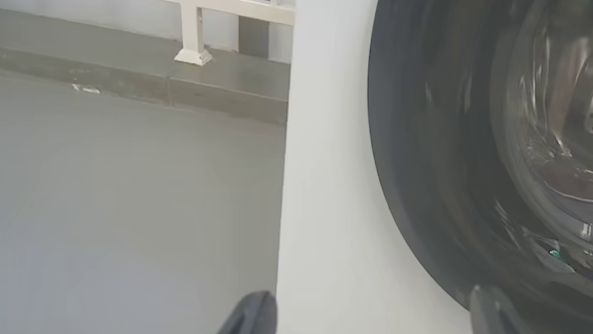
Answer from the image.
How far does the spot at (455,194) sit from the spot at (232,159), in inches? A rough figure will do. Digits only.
27
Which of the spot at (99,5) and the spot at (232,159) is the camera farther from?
spot at (99,5)
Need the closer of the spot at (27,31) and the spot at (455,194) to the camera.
spot at (455,194)
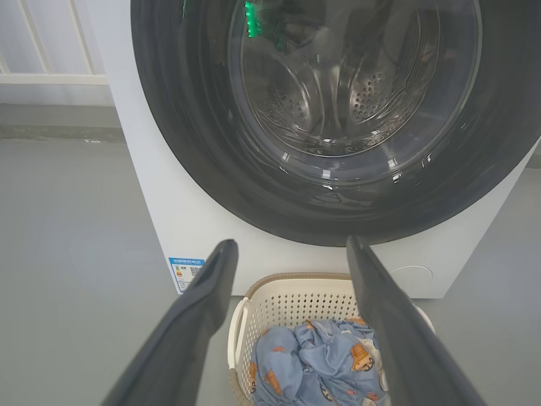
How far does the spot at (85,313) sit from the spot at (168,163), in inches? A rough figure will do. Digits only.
15
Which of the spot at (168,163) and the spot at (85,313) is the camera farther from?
spot at (85,313)
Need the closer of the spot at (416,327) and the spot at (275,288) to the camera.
spot at (416,327)
